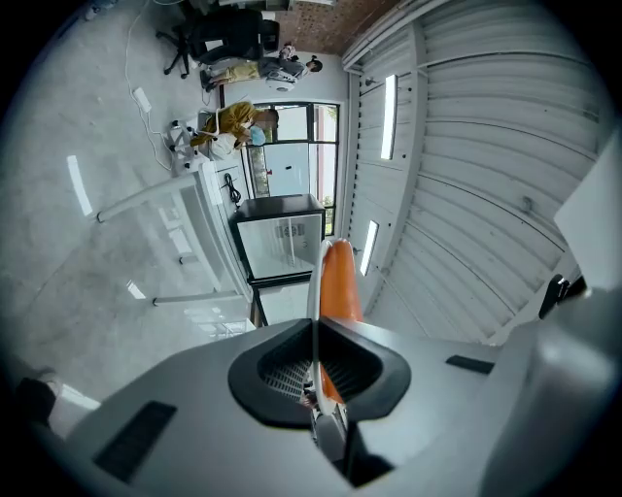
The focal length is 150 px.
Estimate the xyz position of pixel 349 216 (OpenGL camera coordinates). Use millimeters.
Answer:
(1037, 855, -3975)

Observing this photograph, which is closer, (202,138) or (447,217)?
(202,138)

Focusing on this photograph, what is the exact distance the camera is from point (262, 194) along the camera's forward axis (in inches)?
132.86

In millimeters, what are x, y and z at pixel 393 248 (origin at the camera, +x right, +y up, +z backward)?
(1379, -9, -2318)

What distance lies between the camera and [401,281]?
2.314 m

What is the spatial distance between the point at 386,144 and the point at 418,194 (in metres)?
0.829

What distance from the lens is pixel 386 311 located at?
2834mm

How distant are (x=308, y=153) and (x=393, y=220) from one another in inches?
82.20

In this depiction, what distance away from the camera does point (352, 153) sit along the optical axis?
302.8 cm

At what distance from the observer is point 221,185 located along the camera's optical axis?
59.9 centimetres

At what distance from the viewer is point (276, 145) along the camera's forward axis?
2.485 metres

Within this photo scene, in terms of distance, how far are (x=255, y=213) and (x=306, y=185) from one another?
265.8cm

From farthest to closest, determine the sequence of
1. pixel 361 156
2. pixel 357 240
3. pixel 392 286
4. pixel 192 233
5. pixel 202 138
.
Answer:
pixel 357 240 > pixel 361 156 > pixel 392 286 > pixel 202 138 > pixel 192 233

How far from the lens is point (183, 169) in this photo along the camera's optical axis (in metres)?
1.183

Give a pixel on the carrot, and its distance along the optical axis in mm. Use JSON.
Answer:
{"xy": [340, 282], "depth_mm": 133}

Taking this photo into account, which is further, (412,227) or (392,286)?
(392,286)

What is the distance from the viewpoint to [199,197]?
0.498 metres

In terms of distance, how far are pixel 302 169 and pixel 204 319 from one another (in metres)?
3.072
